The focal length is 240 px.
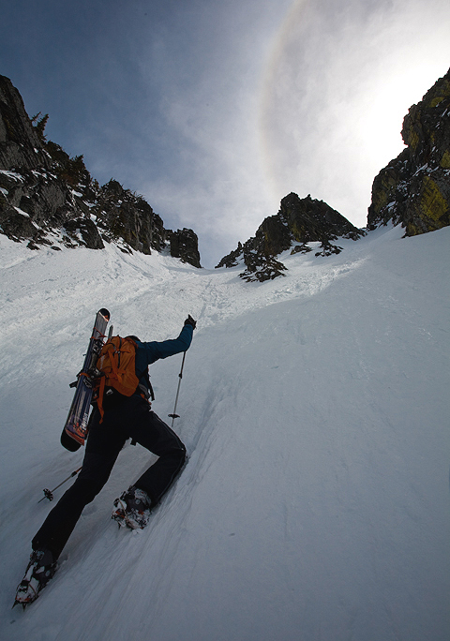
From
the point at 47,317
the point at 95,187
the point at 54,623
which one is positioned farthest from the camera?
the point at 95,187

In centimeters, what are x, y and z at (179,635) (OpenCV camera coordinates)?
(-28, 194, 145)

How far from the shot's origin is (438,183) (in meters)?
18.2

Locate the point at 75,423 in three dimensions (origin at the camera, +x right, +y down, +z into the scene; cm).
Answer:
(-203, 140, 321)

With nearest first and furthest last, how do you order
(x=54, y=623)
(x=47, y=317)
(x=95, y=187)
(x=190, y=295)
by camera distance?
1. (x=54, y=623)
2. (x=47, y=317)
3. (x=190, y=295)
4. (x=95, y=187)

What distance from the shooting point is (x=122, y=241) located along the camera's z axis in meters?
30.3

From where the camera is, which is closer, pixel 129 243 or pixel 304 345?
pixel 304 345

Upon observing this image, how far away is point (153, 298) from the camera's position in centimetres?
1354

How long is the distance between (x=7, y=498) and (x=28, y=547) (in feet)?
3.64

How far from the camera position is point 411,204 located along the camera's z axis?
66.9ft

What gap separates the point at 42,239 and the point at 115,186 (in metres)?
34.7

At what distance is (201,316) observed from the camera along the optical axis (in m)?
10.8

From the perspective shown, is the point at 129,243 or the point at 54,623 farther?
the point at 129,243

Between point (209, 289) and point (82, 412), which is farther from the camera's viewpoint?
point (209, 289)

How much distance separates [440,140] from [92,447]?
30.8 m

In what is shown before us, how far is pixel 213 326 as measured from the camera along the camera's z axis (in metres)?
9.01

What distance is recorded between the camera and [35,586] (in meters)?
2.06

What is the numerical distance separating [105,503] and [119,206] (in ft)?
136

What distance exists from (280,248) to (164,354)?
141 feet

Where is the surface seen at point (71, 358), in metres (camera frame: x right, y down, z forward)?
(-4.64, 1.15, 7.14)

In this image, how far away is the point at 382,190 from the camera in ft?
158

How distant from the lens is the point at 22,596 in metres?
1.97

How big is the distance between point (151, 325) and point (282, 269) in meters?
14.5
